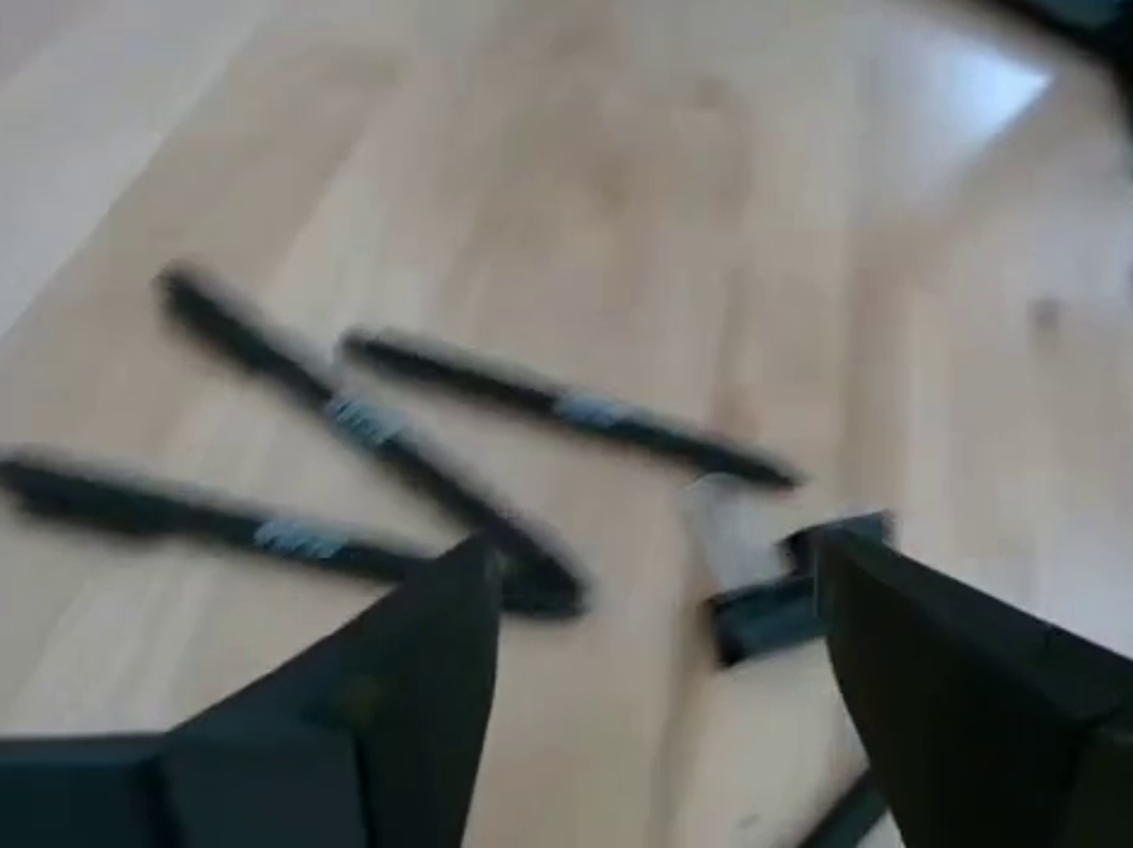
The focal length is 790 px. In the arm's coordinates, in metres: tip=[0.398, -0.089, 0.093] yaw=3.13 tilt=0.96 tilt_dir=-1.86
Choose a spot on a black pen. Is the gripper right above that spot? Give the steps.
Black pen: pixel (423, 361)
Going straight down, the gripper lands at: (477, 701)
Offset right in the picture ≈ -0.023 m
Offset up in the picture ≈ 0.090 m
Picture right, in the arm's axes = (cos(yaw), sin(yaw)) = (cos(3.13), sin(3.13)) = (-1.000, 0.012)
Picture up, in the arm's axes = (-sin(yaw), cos(yaw)) = (-0.012, -1.000)
Move = offset right × picture right + offset up × picture up = -0.023 × (-1.000, 0.012) + 0.090 × (-0.012, -1.000) = (0.022, -0.090) m
Goal = tip + move = (0.398, -0.089) + (0.022, -0.090) = (0.420, -0.179) m
Distance to move = √(0.022² + (-0.090)²) = 0.093 m
Lined up (within 0.02 m)? 0.093 ≥ 0.02, so no
